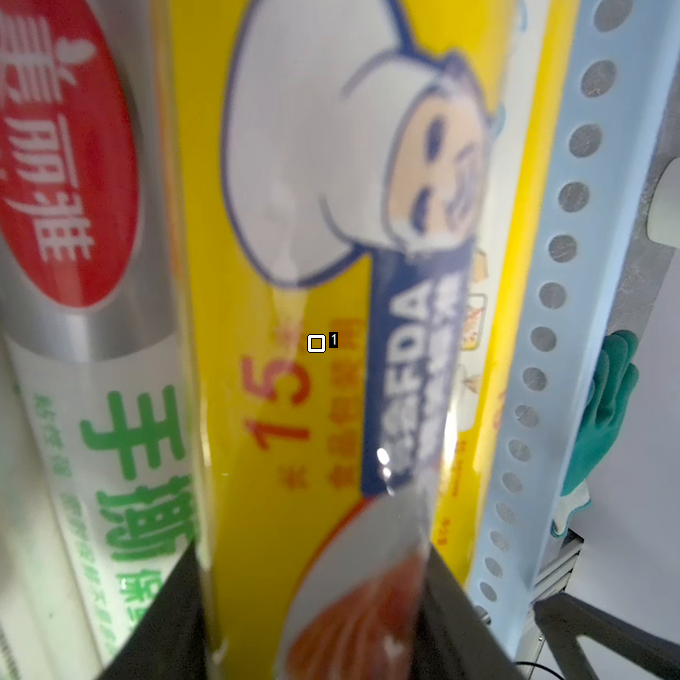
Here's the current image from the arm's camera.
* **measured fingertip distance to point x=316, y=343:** 0.066 m
